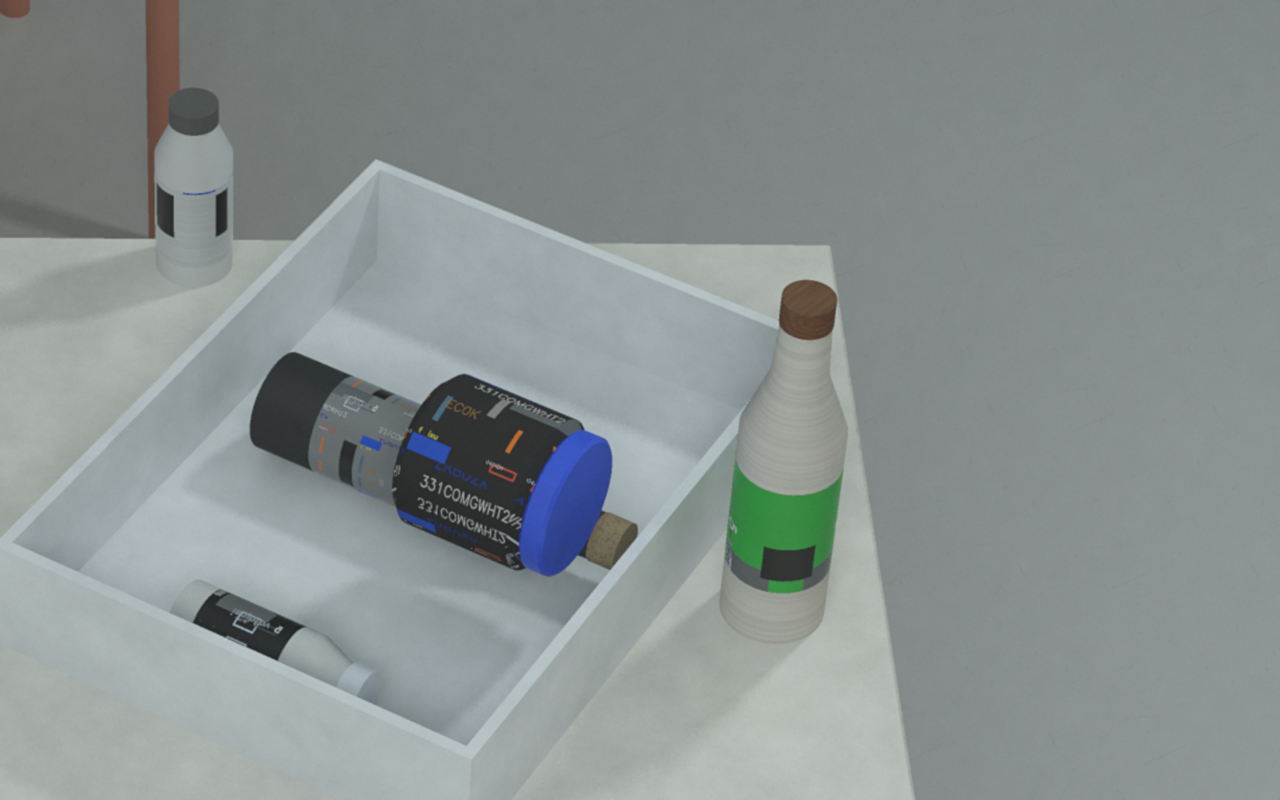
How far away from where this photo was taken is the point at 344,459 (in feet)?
7.99

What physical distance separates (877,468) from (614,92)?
1.784ft

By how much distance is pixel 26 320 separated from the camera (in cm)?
256.9

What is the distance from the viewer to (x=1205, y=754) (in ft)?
11.01

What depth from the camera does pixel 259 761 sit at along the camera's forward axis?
2.31m

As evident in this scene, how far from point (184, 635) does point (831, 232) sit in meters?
1.61

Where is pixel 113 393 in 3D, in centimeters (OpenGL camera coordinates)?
(-31.1, 0.4, -252.5)

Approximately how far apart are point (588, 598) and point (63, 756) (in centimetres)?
29.6

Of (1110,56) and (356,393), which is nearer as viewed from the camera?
(356,393)

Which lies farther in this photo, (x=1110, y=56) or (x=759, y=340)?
(x=1110, y=56)

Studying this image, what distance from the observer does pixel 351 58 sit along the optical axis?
155.54 inches

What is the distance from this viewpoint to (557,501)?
90.80 inches

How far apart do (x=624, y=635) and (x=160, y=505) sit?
0.29 meters

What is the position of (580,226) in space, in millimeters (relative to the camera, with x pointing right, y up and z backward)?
(-53, 154, -3791)

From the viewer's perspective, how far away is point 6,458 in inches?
97.52

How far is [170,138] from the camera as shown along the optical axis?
254.3cm

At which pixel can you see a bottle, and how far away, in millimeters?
[787, 480], 2322 millimeters

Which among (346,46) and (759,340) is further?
(346,46)
